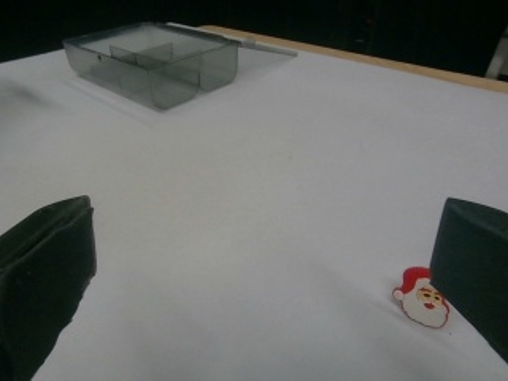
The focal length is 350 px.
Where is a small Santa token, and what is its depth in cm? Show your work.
Pixel: (421, 300)
Edges: (405, 271), (435, 327)
Apparent size = √((435 - 405)² + (327 - 271)²) = 64 px
Physical size ≈ 2.9 cm
Depth = focal length × physical size / apparent size = 350 × 2.9 / 64 = 15.9 cm
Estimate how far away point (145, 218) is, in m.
0.224
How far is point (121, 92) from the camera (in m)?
0.384
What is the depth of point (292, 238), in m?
0.205
